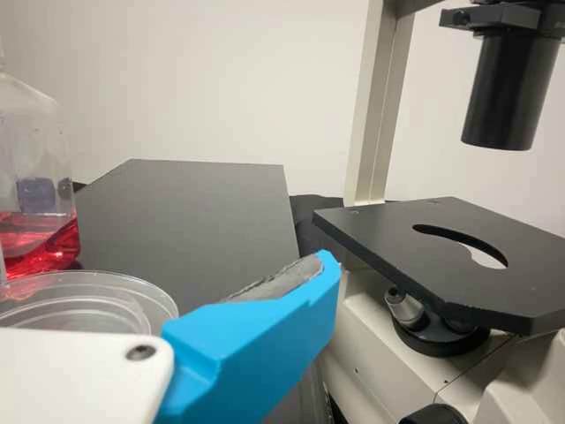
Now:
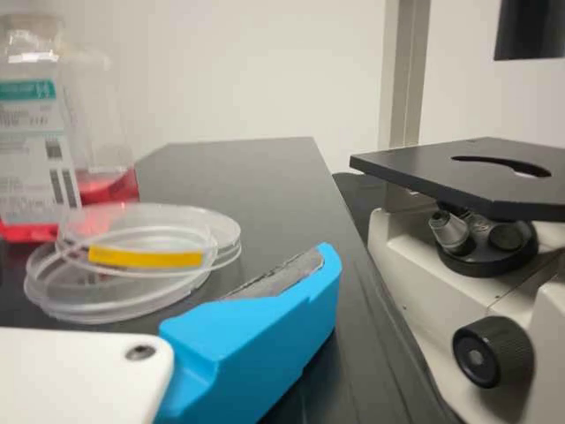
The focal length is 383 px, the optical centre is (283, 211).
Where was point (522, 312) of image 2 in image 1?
[468, 404]
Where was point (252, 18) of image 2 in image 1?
[235, 31]
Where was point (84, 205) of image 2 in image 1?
[10, 266]
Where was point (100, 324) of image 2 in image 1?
out of view
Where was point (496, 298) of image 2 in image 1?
[445, 383]
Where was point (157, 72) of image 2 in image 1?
[132, 74]
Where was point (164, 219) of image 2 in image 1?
[99, 289]
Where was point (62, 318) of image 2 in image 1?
out of view
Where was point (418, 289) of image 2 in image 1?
[371, 355]
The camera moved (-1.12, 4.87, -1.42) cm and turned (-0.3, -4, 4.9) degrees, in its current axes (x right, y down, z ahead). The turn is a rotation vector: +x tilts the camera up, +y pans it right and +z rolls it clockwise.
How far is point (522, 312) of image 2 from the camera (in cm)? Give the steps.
In image 1: (468, 404)
Lens distortion: small
With the camera's turn undone = (468, 404) rotated by (0.3, 4, -4.9) degrees = (518, 391)
Shift in y = 391 − 312 = 79 px
Pixels from centre = 391 − 211 = 180 px
Depth = (focal length × move down − pixels from centre × move ahead) / shift = (383 × 4.87 − 180 × (-1.42)) / 79 = (1865.21 − (-255.6)) / 79 = 2120.81 / 79 = 26.8 cm
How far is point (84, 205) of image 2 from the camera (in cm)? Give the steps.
In image 1: (10, 266)
Lens distortion: small
With the camera's turn undone = (10, 266) rotated by (0.3, 4, -4.9) degrees = (54, 282)
Shift in y = 282 − 205 = 77 px
Pixels from centre = 282 − 211 = 71 px
Depth = (focal length × move down − pixels from centre × move ahead) / shift = (383 × 4.87 − 71 × (-1.42)) / 77 = (1865.21 − (-100.82)) / 77 = 1966.03 / 77 = 25.5 cm
